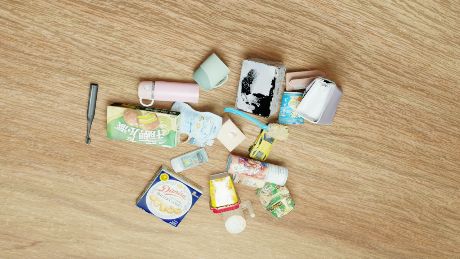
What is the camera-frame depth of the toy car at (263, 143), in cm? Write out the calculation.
Edge pixels: (266, 130), (249, 157)
Physical size across the line of sight ≈ 11.6 cm
Apparent size = √((266 - 249)² + (157 - 130)²) = 32 px
Focal length ≈ 330 px
Distance = focal length · physical size / apparent size = 330 · 11.6 / 32 = 119.6 cm
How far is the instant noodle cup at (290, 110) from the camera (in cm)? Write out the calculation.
Edge pixels: (291, 91), (291, 124)
Physical size across the line of sight ≈ 11.6 cm
Apparent size = 124 - 91 = 33 px
Distance = focal length · physical size / apparent size = 330 · 11.6 / 33 = 116.0 cm
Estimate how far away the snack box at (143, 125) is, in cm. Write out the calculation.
Edge pixels: (106, 119), (180, 130)
Physical size across the line of sight ≈ 24.9 cm
Apparent size = √((180 - 106)² + (130 - 119)²) = 75 px
Distance = focal length · physical size / apparent size = 330 · 24.9 / 75 = 109.6 cm
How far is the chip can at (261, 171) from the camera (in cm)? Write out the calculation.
Edge pixels: (227, 162), (287, 177)
Physical size across the line of sight ≈ 22.5 cm
Apparent size = √((287 - 227)² + (177 - 162)²) = 62 px
Distance = focal length · physical size / apparent size = 330 · 22.5 / 62 = 119.8 cm
